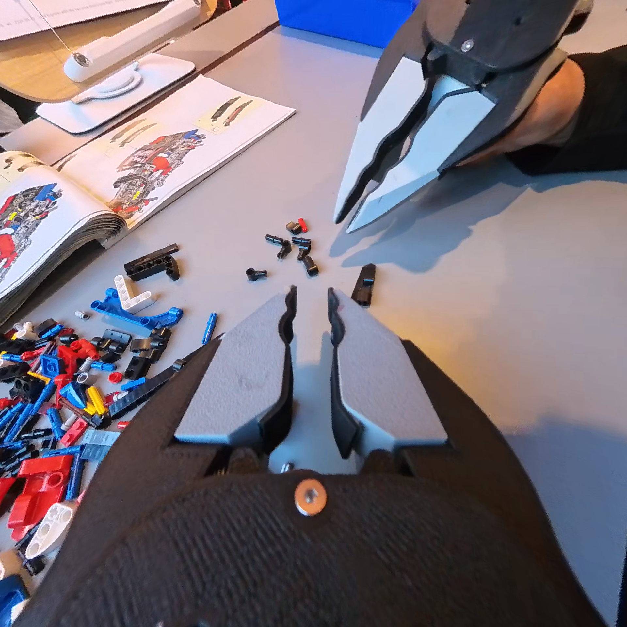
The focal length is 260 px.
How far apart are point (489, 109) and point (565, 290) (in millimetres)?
126

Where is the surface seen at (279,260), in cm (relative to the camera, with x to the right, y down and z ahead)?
(-2.9, -4.4, 21.9)

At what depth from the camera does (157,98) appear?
0.40 m

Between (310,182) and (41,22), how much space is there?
323mm

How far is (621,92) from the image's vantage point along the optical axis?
0.615ft

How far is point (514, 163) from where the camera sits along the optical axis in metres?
0.24

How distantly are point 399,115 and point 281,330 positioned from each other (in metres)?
0.16

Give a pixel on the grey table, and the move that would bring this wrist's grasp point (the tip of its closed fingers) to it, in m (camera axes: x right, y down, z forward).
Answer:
[474, 339], offset (0.104, 0.032, 0.017)

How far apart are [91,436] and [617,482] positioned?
284mm

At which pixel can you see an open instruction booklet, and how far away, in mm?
(153, 163), 300 mm

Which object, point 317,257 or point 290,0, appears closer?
point 317,257

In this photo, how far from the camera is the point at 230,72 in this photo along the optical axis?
410 millimetres

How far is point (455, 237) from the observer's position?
210mm

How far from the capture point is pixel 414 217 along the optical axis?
0.23m

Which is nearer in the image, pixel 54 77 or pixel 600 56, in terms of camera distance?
pixel 600 56

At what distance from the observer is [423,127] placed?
0.16 metres

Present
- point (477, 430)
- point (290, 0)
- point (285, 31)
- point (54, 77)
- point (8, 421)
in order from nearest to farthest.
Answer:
1. point (477, 430)
2. point (8, 421)
3. point (54, 77)
4. point (290, 0)
5. point (285, 31)

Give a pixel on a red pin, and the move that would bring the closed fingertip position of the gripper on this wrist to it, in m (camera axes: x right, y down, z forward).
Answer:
(302,224), offset (-0.010, -0.063, 0.078)

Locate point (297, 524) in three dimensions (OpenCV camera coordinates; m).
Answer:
(-0.003, 0.037, 0.046)

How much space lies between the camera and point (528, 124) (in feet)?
0.59
